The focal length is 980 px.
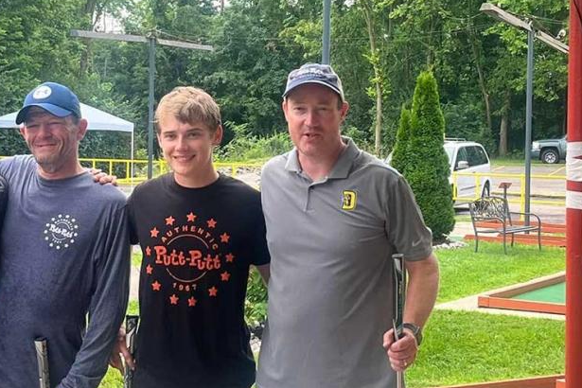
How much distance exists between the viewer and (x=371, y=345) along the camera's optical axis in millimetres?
2848

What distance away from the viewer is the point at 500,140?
37.5m

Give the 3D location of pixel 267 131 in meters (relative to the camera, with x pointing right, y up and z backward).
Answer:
(-0.90, 2.38, -37.07)

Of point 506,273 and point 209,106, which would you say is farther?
point 506,273

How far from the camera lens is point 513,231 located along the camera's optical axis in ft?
45.4

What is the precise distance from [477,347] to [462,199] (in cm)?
1265

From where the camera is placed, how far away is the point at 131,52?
39.0 m

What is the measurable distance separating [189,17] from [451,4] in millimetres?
11019

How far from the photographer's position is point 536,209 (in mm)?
20682

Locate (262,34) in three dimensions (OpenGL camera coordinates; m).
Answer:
(-1.11, 6.26, -38.26)

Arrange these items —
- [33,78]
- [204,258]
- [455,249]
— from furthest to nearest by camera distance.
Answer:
[33,78] > [455,249] > [204,258]

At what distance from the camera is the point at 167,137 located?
279 cm

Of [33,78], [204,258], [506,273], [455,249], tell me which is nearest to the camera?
[204,258]

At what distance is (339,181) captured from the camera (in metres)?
2.85

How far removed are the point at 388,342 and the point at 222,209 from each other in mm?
596

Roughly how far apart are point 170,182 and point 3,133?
2890 centimetres

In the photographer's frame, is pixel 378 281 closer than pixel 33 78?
Yes

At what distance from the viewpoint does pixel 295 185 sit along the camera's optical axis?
2.88 metres

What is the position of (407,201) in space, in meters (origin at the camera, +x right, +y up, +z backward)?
(0.33, -0.02, -2.84)

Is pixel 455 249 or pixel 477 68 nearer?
pixel 455 249

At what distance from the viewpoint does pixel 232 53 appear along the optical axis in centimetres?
3820

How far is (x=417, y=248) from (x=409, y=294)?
145mm

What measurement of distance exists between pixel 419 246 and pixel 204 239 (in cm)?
61
